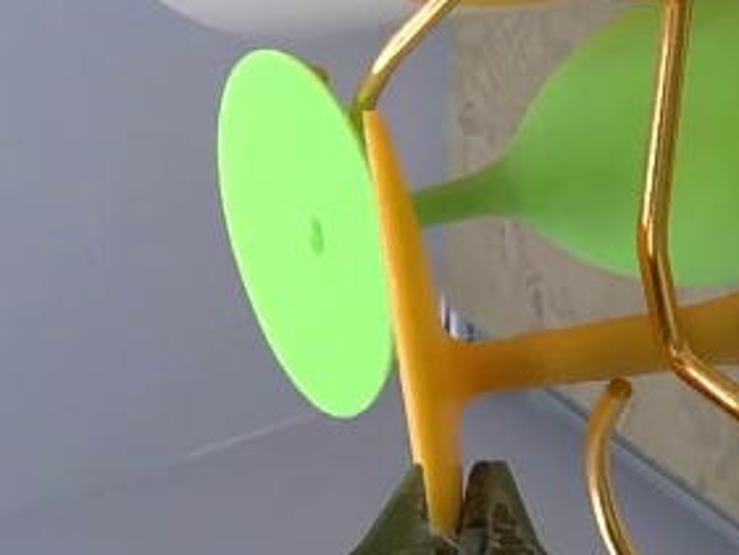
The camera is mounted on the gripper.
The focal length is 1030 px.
- Are the camera and pixel <340, 477> separated by more than 30 cm? Yes or no?
- Yes
- Is pixel <156, 548> or is pixel <369, 17> the farther one from the camera?
- Pixel <156, 548>
- How far off is pixel <440, 106> from whoever took this picture?
- 70 cm
- Let me check the distance from pixel <440, 106> to pixel <500, 30>.
- 9 cm
- Quick check: how far is pixel <135, 327> from pixel <156, 548>?
- 14 cm
- At what distance from the camera does pixel <135, 327> appear?
- 66 cm
- How far away does pixel <500, 30> sit from the point where this was shot?
- 63 cm
- Say the depth of pixel <474, 259>.
- 73 cm
